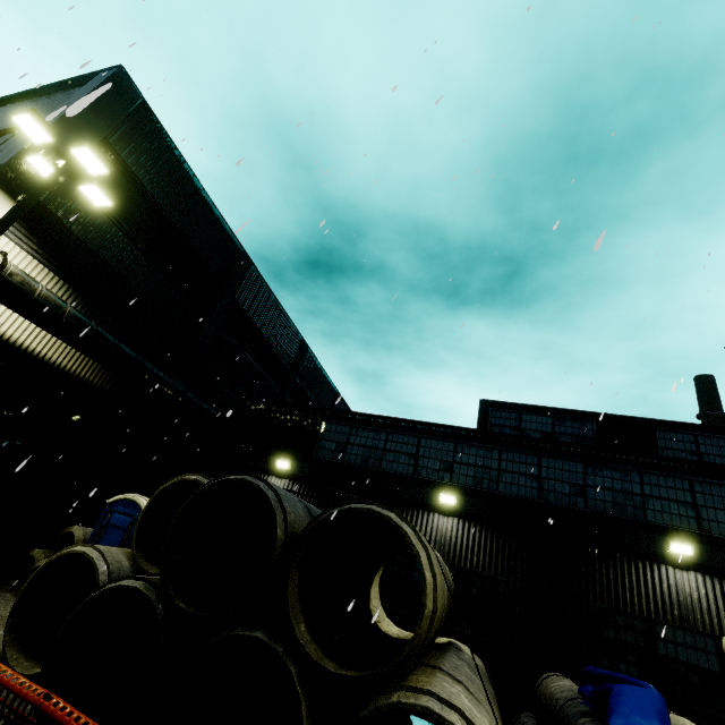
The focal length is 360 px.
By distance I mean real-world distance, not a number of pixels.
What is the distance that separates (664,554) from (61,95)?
24.0 m

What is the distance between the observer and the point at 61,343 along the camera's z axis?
11414mm

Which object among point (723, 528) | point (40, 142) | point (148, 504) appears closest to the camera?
point (148, 504)

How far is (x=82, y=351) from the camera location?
11.0 metres

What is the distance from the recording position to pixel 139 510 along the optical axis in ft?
32.3

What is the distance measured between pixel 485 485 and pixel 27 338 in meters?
14.5

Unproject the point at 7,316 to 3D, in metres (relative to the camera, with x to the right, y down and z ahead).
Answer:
(-9.89, -1.28, 10.09)

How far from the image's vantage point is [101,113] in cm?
1173

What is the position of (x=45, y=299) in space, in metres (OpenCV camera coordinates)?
(-8.43, -1.67, 9.66)

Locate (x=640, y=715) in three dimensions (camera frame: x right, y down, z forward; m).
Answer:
(3.73, 4.74, 4.87)

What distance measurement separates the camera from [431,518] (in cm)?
1138

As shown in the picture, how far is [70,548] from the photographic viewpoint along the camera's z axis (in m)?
6.98

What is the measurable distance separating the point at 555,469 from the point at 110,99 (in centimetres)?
1873

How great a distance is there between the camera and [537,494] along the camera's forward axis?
1111cm

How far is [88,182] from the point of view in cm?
989

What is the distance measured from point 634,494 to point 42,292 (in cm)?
1732

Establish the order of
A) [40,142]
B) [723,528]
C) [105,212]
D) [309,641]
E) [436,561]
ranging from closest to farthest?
[309,641], [436,561], [40,142], [723,528], [105,212]

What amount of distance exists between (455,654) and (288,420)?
31.7ft

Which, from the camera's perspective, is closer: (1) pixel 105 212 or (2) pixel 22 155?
(2) pixel 22 155

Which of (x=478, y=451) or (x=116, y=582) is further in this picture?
(x=478, y=451)

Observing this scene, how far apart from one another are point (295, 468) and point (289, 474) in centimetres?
28

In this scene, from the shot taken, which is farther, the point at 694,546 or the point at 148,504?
the point at 694,546

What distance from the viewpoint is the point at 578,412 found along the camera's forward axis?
584 inches
